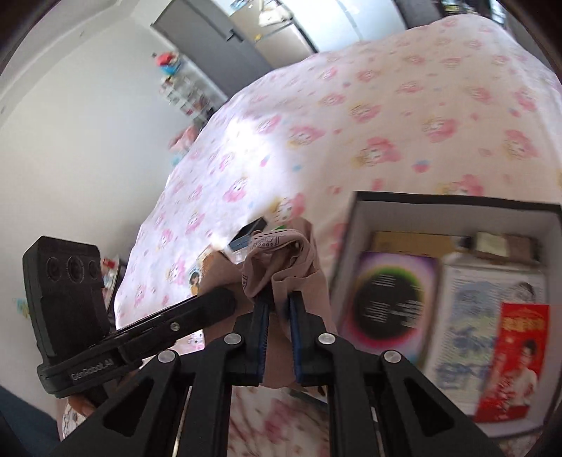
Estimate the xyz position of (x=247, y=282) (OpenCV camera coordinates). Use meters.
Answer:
(-0.017, 0.022, 0.115)

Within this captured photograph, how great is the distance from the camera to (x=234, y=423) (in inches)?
10.51

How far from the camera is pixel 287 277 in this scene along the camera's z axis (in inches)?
4.28

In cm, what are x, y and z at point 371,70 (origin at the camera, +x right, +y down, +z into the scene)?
(30.9, -57.2, 51.0)

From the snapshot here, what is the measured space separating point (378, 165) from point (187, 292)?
20.04 inches

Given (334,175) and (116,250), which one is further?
(116,250)

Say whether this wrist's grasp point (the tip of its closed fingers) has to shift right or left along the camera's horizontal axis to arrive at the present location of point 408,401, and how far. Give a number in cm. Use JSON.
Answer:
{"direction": "right", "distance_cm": 3.6}

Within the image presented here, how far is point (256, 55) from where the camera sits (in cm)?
171.5

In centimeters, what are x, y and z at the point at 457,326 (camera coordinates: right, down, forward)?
(19.8, 9.4, 16.6)

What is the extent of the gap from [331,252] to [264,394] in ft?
0.827

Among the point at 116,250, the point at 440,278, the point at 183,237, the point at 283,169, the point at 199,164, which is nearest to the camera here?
the point at 440,278

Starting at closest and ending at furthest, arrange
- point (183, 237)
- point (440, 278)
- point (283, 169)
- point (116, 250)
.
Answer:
point (440, 278) → point (283, 169) → point (183, 237) → point (116, 250)

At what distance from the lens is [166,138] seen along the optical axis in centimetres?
188.8

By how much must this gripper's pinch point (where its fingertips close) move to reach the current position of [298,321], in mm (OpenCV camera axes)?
(7, -4, -44)

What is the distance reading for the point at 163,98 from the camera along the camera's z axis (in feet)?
5.735

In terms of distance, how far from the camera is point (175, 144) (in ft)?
5.955

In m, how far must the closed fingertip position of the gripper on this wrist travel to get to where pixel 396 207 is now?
0.192

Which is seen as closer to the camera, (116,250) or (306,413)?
(306,413)

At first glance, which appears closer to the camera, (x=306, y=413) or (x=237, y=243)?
(x=306, y=413)

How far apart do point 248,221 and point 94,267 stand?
0.377 meters

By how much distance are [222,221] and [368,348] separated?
1.470 feet

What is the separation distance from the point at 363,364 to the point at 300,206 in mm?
373

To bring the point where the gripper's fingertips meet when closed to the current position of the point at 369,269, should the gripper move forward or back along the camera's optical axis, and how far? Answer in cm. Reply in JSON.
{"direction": "forward", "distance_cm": 13.1}

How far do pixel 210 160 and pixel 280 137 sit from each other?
1.315 ft

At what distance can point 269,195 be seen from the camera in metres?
0.481

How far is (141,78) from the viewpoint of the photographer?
1.473 meters

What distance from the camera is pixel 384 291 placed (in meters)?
0.236
